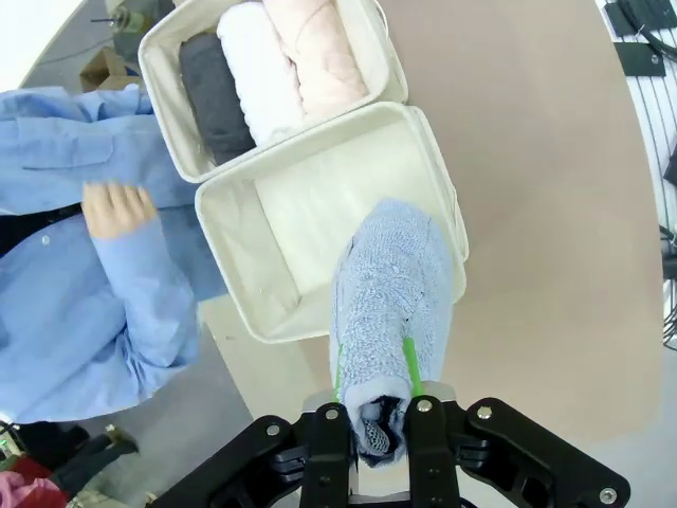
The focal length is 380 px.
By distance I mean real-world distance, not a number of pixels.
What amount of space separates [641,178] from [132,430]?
11.145 ft

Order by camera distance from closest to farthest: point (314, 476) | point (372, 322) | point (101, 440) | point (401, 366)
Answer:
point (314, 476) < point (401, 366) < point (372, 322) < point (101, 440)

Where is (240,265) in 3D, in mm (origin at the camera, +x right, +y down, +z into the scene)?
(-128, 8, 499)

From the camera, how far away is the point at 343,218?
0.54 m

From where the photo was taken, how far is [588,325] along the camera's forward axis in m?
0.47

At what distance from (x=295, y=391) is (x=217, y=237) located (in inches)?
59.28

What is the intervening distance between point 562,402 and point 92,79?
2145 millimetres

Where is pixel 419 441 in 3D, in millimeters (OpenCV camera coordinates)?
(21, 47, 89)

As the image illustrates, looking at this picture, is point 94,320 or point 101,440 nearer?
point 94,320

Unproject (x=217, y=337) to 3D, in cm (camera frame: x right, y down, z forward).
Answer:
(-61.4, 39.8, 187.4)

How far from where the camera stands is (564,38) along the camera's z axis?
373 mm

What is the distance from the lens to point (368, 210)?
52.3cm

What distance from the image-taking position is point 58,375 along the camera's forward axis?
0.37 m

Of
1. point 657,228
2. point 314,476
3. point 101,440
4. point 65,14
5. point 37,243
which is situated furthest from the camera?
point 101,440

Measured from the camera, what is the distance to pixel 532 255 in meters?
0.47

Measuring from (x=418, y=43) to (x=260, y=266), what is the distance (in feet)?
1.22

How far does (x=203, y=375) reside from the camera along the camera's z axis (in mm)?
2035

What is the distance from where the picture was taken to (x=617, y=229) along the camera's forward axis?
16.71 inches

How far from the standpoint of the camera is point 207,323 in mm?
1873

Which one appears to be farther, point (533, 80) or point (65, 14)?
point (65, 14)

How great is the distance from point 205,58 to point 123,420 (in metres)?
3.13

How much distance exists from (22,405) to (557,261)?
0.73m

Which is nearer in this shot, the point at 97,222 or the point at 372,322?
the point at 372,322
